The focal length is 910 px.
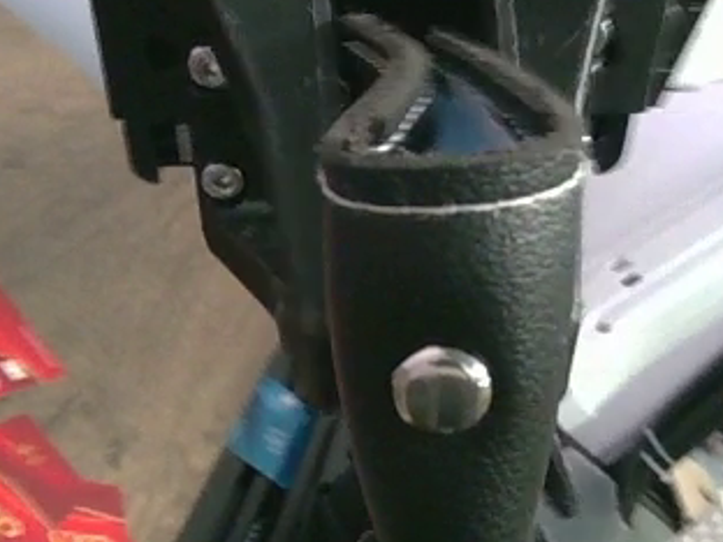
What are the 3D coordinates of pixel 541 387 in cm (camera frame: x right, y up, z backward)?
(1.2, -0.8, -6.1)

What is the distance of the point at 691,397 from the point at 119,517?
53.9 cm

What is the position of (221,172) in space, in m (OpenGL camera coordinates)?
(-0.024, 0.017, -0.158)

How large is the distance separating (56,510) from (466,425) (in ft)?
1.233

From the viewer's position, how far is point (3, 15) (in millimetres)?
684

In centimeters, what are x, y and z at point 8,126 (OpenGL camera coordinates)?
(-21.9, 9.1, -58.6)

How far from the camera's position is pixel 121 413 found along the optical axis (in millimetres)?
470

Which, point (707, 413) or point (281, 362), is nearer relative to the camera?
point (281, 362)

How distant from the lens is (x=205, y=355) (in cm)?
55.0

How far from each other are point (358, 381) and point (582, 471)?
76.5 cm

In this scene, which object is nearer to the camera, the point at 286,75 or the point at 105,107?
the point at 286,75

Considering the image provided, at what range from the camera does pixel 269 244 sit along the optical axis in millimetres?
144

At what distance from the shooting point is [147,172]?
0.185 metres

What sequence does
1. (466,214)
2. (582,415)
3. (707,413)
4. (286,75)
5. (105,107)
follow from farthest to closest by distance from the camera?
(707,413), (105,107), (582,415), (286,75), (466,214)

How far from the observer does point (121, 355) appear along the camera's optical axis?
50.1 cm

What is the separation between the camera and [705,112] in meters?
0.705

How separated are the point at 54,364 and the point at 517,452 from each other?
432mm

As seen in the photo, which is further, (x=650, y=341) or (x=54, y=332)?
(x=54, y=332)

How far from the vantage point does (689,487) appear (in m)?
0.887

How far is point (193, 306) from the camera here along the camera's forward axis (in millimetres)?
578

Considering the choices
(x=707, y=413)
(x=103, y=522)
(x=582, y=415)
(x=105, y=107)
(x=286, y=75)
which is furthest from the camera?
(x=707, y=413)

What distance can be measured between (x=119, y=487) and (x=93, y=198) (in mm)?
223

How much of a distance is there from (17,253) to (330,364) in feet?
1.447
